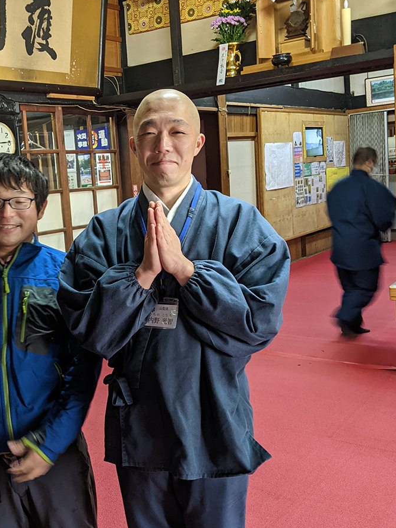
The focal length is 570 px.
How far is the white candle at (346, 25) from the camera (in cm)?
407.8
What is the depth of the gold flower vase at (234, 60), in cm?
455.9
